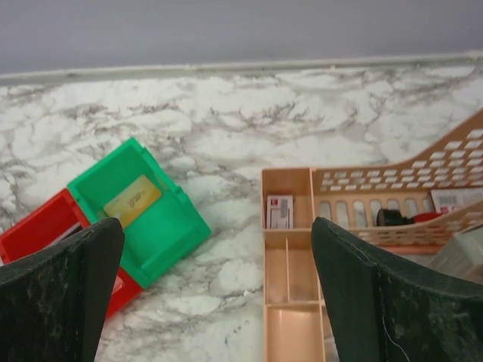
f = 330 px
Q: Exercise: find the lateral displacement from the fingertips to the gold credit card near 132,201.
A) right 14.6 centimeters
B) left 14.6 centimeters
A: B)
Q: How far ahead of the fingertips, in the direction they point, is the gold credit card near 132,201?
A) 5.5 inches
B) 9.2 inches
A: B)
